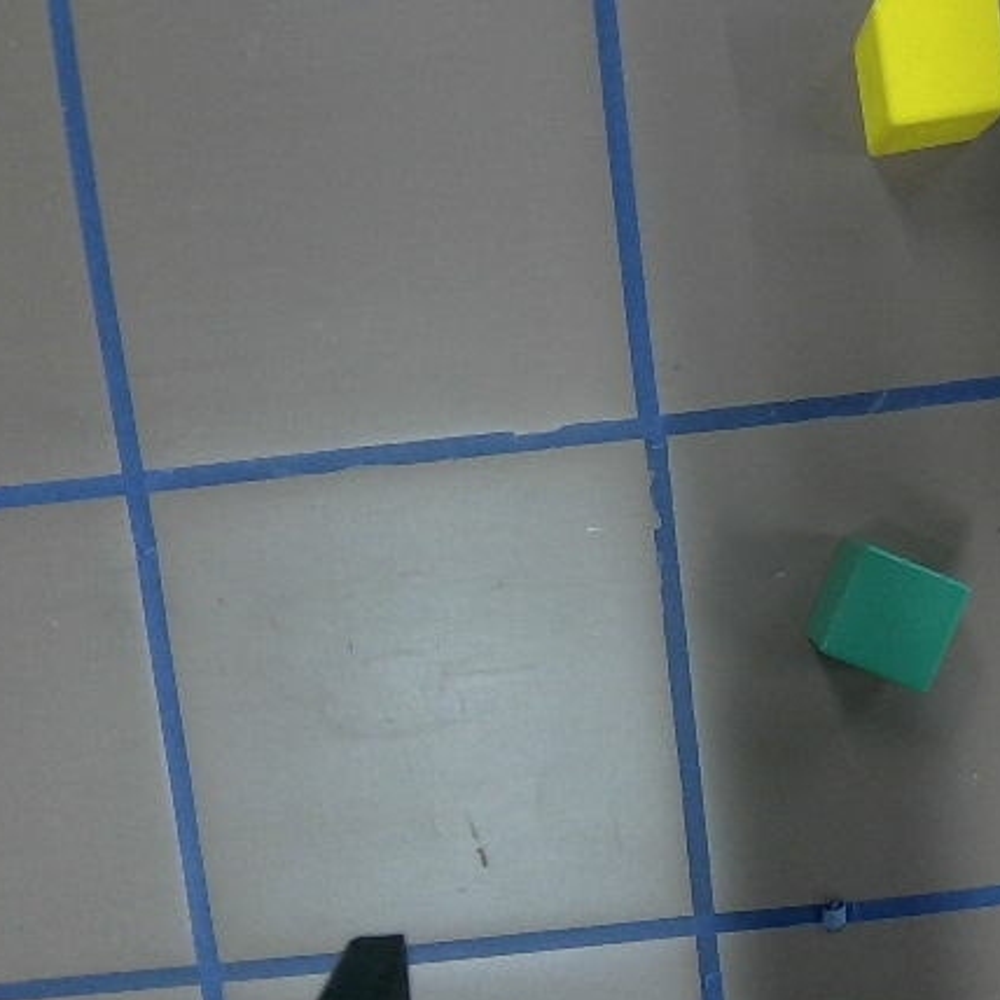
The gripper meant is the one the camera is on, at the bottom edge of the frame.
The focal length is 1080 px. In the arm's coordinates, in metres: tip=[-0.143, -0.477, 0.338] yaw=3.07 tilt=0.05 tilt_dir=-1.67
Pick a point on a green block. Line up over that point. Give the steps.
Green block: pixel (886, 613)
Where the gripper would land: (678, 641)
Error right in the image ≈ 0.085 m
Error up in the image ≈ 0.017 m
Image right, in the arm's axes = (cos(yaw), sin(yaw)) = (cos(3.07), sin(3.07)) = (-0.997, 0.072)
Image up, in the arm's axes = (-sin(yaw), cos(yaw)) = (-0.072, -0.997)
Move = error right * image right + error up * image up = 0.085 * (-0.997, 0.072) + 0.017 * (-0.072, -0.997) = (-0.086, -0.011) m
New position = tip + move = (-0.143, -0.477) + (-0.086, -0.011) = (-0.229, -0.488) m
Length of the move = sqrt((-0.086)^2 + (-0.011)^2) = 0.087 m
Lined up already (within 0.02 m)? 0.087 >= 0.02, so no
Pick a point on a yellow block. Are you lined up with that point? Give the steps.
Yellow block: pixel (928, 57)
Where the gripper would land: (678, 641)
Error right in the image ≈ 0.101 m
Error up in the image ≈ 0.239 m
Image right, in the arm's axes = (cos(yaw), sin(yaw)) = (cos(3.07), sin(3.07)) = (-0.997, 0.072)
Image up, in the arm's axes = (-sin(yaw), cos(yaw)) = (-0.072, -0.997)
Move = error right * image right + error up * image up = 0.101 * (-0.997, 0.072) + 0.239 * (-0.072, -0.997) = (-0.118, -0.231) m
New position = tip + move = (-0.143, -0.477) + (-0.118, -0.231) = (-0.261, -0.708) m
Length of the move = sqrt((-0.118)^2 + (-0.231)^2) = 0.259 m
Lined up (within 0.02 m)? 0.259 >= 0.02, so no
